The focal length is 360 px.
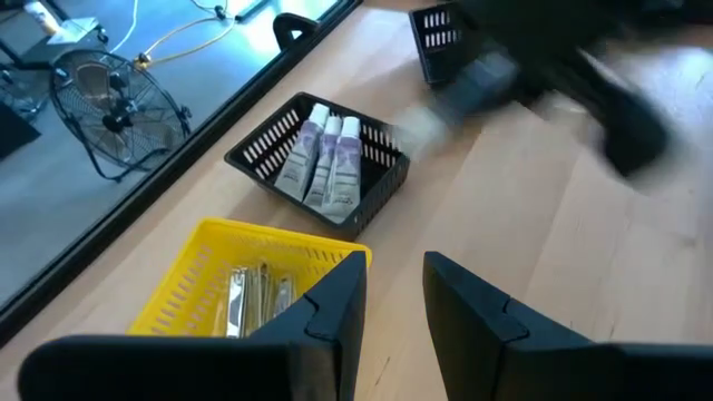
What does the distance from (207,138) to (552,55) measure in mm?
383

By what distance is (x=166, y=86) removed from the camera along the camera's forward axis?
2139 mm

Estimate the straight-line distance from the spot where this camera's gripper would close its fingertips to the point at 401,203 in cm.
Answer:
23.1

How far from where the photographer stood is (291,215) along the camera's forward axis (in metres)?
0.354

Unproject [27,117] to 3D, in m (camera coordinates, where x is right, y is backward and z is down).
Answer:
(-1.969, -2.114, -0.512)

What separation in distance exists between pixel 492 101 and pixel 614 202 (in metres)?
0.174

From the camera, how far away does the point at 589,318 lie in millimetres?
250

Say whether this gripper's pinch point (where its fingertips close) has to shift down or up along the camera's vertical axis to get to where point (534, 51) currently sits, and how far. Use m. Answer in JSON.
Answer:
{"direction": "up", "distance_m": 0.097}

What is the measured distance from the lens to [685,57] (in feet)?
1.252

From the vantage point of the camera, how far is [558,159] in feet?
1.098

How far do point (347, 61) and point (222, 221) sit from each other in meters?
0.312

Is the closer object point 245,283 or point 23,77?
point 245,283

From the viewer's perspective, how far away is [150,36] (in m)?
2.612

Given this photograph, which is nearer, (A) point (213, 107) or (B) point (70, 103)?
(B) point (70, 103)

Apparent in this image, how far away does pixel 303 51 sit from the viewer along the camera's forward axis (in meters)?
0.521

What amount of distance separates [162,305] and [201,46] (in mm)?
2549

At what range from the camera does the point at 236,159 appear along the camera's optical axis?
1.141ft

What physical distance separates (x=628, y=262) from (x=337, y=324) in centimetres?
29.1

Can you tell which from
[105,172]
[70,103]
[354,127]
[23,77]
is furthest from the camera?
[23,77]

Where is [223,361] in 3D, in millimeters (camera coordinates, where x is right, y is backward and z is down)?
(-13, -35, 15)

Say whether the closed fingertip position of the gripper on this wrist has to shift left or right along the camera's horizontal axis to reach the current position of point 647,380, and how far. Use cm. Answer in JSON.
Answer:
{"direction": "right", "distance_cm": 1.8}

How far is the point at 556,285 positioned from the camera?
0.878ft

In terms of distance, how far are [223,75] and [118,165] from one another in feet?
2.702

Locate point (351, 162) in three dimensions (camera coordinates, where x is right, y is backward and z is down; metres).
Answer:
(-0.008, -0.328, -0.038)

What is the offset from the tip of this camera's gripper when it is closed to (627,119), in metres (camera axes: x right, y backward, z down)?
(0.123, -0.068, -0.061)

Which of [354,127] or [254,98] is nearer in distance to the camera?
[354,127]

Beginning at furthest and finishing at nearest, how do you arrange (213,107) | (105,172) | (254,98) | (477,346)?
(213,107) > (105,172) > (254,98) > (477,346)
